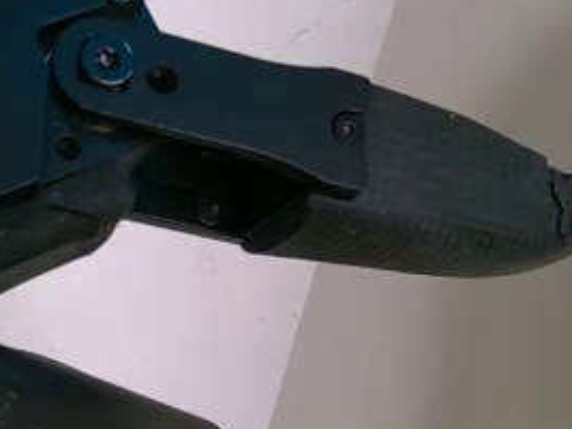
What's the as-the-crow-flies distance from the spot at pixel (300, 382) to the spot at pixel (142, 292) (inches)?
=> approximately 25.5 inches
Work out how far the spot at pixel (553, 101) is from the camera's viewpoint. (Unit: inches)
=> approximately 54.1 inches
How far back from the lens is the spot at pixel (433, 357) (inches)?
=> approximately 43.1 inches
